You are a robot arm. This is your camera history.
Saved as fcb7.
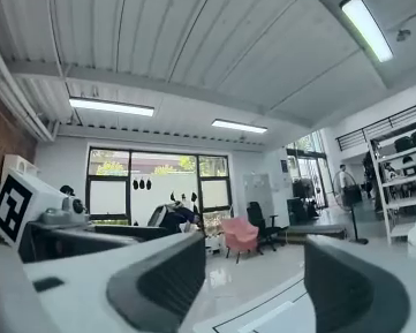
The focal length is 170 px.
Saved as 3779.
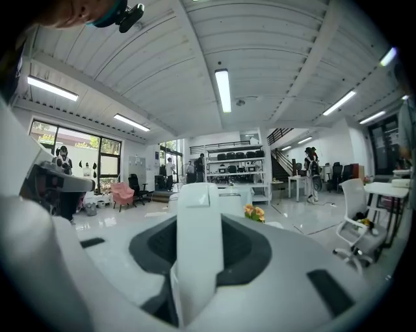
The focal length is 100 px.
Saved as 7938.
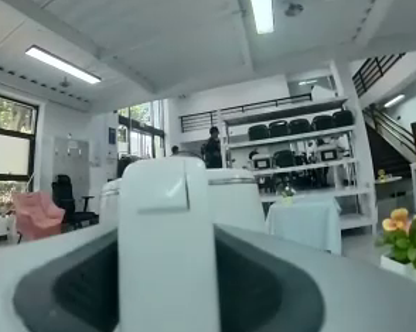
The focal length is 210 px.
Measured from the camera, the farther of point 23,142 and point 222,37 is point 23,142.
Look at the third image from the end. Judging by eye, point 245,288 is 2.2 metres from the camera.
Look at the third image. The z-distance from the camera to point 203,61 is 3.2 metres.
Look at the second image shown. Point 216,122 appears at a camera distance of 3.4 metres.
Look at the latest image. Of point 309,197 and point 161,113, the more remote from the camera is point 161,113.
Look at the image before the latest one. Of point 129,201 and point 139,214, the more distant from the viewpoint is point 129,201.
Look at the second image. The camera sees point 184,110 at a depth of 2.6 metres.
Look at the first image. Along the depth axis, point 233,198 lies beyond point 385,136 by 3.1 metres.
